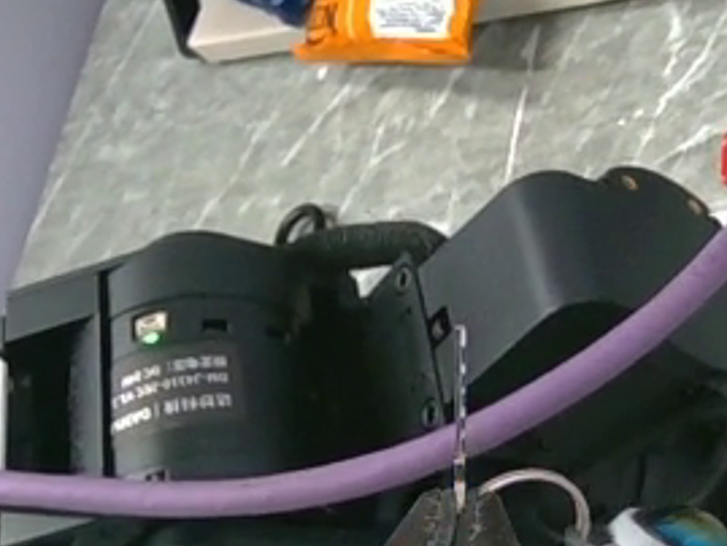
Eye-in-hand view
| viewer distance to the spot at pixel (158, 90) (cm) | 88.5 |
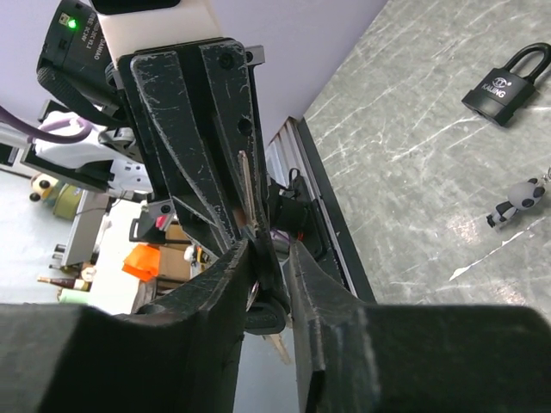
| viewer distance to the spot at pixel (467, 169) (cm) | 39.4 |
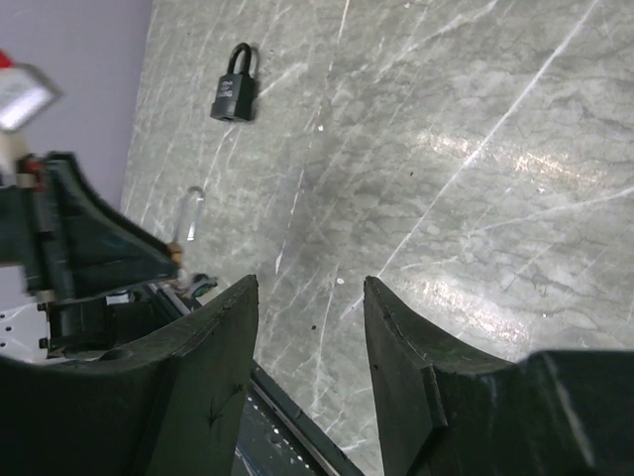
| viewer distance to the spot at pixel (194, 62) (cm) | 55.4 |
